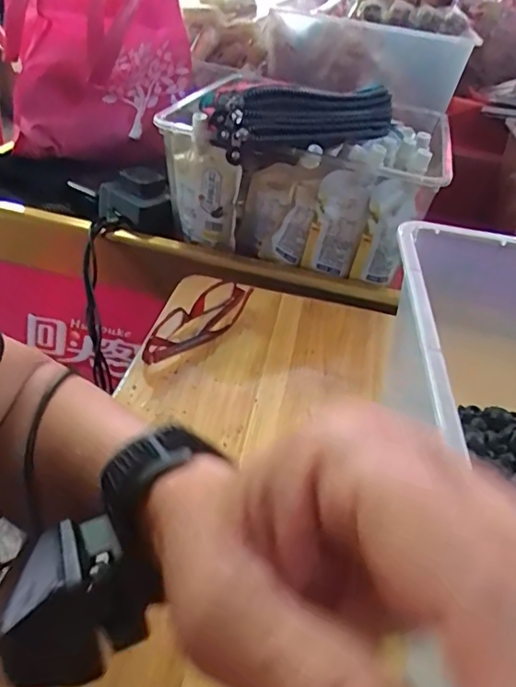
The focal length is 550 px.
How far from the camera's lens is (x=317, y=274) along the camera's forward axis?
57.7cm

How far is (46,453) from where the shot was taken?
255 mm

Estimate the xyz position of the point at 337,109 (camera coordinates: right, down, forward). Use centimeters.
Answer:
(7.6, -22.3, 52.5)

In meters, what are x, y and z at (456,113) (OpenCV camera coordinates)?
(0.284, -0.329, 0.789)

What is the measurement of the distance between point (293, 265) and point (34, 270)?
31.2 cm

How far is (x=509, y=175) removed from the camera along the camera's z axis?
716 millimetres

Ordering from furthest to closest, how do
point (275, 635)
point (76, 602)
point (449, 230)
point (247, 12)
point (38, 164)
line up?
point (247, 12) → point (38, 164) → point (449, 230) → point (76, 602) → point (275, 635)

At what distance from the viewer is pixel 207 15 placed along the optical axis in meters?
0.78

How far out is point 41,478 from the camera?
25.1 cm

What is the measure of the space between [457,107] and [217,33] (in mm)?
358

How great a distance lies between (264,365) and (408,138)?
29.9 centimetres

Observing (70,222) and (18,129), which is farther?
(18,129)

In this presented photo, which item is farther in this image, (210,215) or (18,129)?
(18,129)

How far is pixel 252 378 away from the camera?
445mm

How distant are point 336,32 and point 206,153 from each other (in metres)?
0.30

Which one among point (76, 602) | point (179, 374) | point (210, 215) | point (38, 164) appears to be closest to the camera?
point (76, 602)

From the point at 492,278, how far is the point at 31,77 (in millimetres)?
654

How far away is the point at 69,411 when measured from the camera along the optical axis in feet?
0.89

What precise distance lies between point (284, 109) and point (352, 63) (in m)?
0.29

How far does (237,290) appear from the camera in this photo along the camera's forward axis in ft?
1.67

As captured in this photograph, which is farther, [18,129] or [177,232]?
[18,129]

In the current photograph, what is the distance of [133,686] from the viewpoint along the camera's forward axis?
25.5cm

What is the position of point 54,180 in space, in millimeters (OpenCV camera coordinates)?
(-249, -200, 677)
